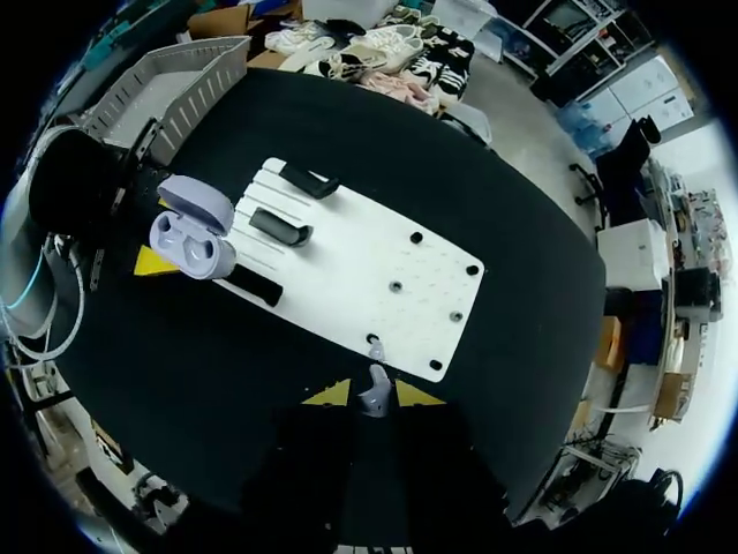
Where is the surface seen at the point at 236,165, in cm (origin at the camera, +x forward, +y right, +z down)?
(24.2, -17.2, -15.6)

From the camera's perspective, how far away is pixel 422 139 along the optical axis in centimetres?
29.4

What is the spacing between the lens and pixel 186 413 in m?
0.21

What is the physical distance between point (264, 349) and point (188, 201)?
0.643 ft

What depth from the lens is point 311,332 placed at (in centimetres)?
25.0

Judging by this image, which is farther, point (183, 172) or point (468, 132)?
point (468, 132)

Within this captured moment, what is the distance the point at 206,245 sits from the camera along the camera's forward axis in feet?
0.31

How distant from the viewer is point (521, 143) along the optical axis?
1.35 m

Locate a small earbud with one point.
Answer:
(377, 399)

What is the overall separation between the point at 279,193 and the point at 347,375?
217 millimetres

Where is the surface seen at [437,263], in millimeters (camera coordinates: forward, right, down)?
(273, 73, -30)

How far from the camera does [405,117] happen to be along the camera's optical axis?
0.29 metres

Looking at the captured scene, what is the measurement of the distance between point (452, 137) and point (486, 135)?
1.34 meters

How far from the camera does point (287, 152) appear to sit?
0.839ft

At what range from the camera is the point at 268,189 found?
0.24 metres

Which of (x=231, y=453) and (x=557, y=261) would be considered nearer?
(x=231, y=453)

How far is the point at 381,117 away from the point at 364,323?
28.4 centimetres

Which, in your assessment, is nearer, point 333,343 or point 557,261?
point 333,343
